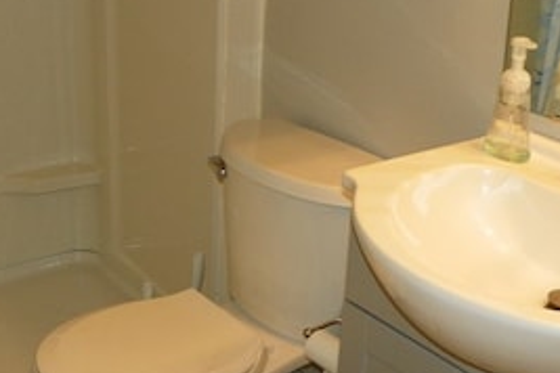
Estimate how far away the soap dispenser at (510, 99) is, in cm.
165.7
